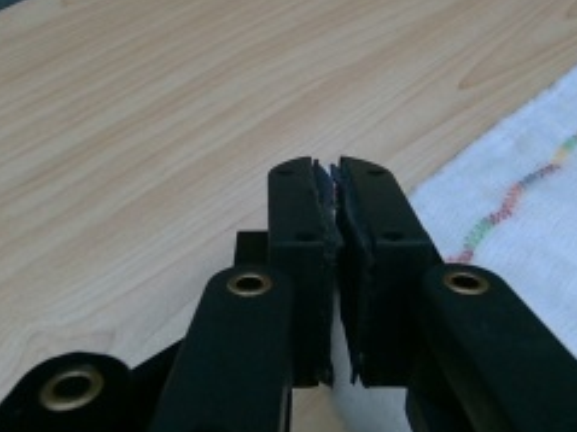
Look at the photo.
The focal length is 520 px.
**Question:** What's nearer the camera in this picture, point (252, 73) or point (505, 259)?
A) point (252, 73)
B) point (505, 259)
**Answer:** B

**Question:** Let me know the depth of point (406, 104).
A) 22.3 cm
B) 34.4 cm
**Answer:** A

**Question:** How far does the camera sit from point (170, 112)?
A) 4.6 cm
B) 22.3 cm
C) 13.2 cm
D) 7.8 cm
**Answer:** B

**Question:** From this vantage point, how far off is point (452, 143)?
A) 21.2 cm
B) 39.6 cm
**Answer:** A

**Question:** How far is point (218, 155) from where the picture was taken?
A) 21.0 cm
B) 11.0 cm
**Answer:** A

